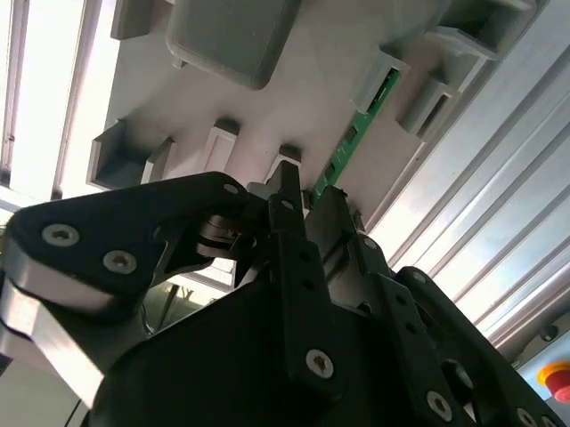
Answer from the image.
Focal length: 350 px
At which pixel can you see the ram, and how far away, in centimeters? (356,129), 22.6 cm
Say which is more distant from the camera: pixel (248,242) or pixel (491,68). Pixel (491,68)
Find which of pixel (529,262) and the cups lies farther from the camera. This photo doesn't show any cups.
From the camera, how far is pixel (76,349)? Report lengths in centimeters. About 6.5 cm
